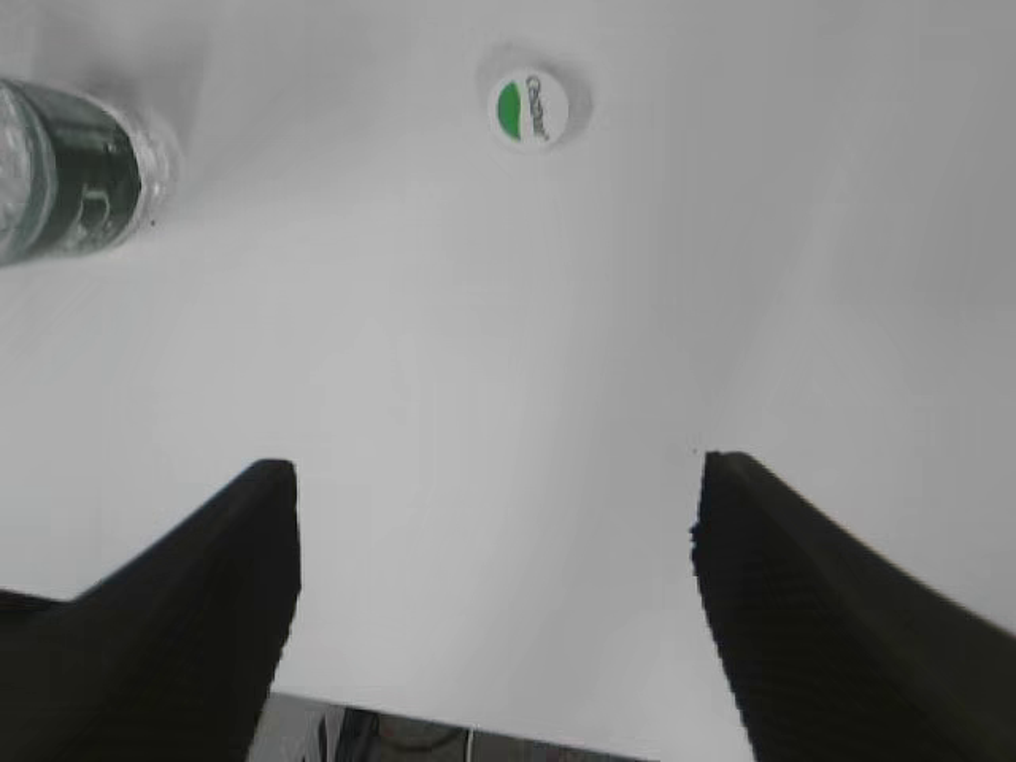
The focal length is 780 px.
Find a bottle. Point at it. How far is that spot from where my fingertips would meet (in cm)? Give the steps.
Where the fingertips would meet: pixel (504, 515), depth ≈ 12.1 cm
Bottle: pixel (89, 167), depth ≈ 23.6 cm
Forward = object depth - fingertip depth = 23.6 - 12.1 = 11.5 cm
Right of the fingertips ≈ -12.6 cm
Down from the fingertips ≈ -8.1 cm
Total distance = sqrt(forward^2 + right^2 + down^2) = sqrt(11.5^2 + (-12.6)^2 + (-8.1)^2) = 18.9 cm
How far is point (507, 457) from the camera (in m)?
0.313
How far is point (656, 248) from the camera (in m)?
0.297
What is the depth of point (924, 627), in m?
0.074
